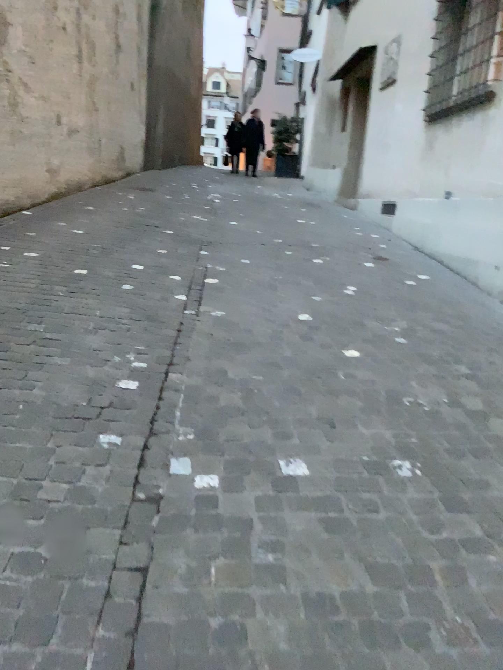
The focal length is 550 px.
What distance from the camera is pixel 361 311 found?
4035mm

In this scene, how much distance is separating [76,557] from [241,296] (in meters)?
2.78

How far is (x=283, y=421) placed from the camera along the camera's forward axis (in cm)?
247

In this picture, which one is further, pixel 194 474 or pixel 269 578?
pixel 194 474

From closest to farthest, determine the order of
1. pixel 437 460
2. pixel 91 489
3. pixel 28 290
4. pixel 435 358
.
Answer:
pixel 91 489
pixel 437 460
pixel 435 358
pixel 28 290

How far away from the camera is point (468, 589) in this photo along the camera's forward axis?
1.61 meters

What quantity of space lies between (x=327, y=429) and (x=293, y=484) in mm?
446

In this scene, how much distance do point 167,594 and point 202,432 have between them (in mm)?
881

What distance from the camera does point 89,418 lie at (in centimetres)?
236

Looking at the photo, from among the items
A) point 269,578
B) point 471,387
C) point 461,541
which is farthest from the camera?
point 471,387

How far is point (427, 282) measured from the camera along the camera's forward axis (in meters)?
4.93

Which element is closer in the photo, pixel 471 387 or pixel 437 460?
pixel 437 460

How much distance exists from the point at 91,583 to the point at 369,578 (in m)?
0.79

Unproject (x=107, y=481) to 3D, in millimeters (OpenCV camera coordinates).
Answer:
(-510, 549, 1975)

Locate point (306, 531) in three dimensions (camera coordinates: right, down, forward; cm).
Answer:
(18, 66, 179)

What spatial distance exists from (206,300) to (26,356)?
1.49 metres

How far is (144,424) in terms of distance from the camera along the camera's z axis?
2379 millimetres

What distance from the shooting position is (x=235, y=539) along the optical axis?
174cm

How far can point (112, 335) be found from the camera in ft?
10.7

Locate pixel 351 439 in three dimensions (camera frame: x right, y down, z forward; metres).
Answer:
(0.43, 0.48, 2.35)

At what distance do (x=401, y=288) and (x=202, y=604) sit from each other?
12.0 feet

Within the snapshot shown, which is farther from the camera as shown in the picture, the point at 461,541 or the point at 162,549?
the point at 461,541

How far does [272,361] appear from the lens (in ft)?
10.2
